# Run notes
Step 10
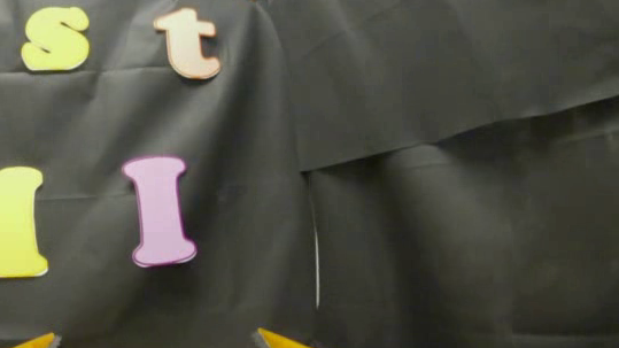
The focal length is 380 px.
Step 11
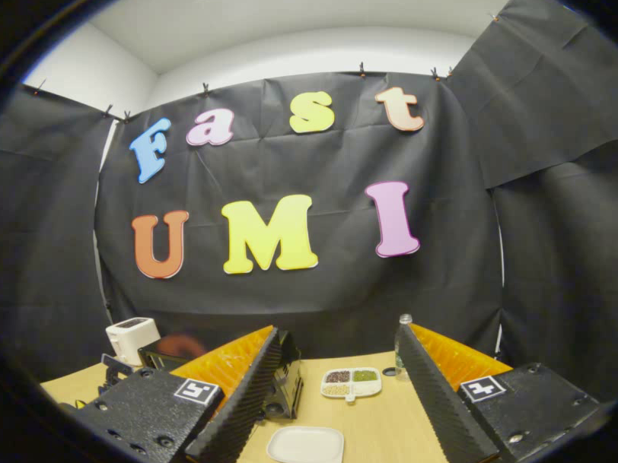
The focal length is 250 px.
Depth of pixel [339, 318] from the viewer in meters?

0.809

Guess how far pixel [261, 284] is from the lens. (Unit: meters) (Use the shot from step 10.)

0.953

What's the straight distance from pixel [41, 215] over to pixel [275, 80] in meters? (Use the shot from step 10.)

0.812

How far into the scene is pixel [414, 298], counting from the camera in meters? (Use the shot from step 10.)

0.761

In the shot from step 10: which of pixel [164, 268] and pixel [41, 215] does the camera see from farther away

pixel [164, 268]

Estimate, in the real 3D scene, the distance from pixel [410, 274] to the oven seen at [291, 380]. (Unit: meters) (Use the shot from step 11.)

0.578

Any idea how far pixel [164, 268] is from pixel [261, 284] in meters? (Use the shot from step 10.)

0.276

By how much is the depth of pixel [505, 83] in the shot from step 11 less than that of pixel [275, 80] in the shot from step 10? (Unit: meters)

0.640

